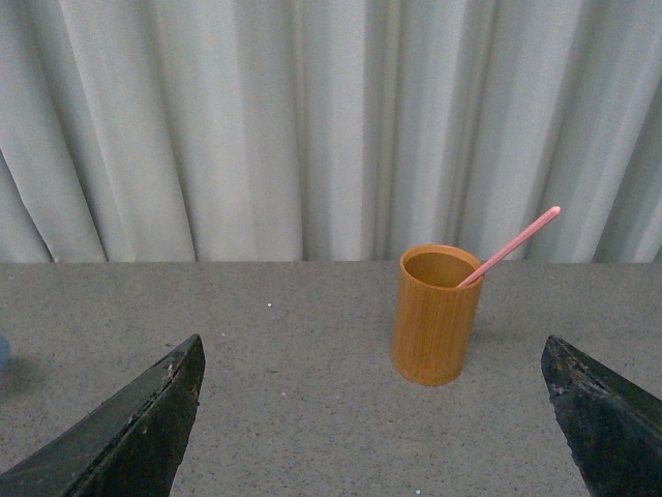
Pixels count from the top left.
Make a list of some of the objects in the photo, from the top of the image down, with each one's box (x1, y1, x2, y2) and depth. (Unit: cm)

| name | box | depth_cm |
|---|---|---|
| white curtain | [0, 0, 662, 262] | 53.0 |
| pink stick | [457, 206, 561, 288] | 32.5 |
| orange cup | [392, 244, 484, 386] | 39.0 |
| blue object | [0, 335, 10, 373] | 44.8 |

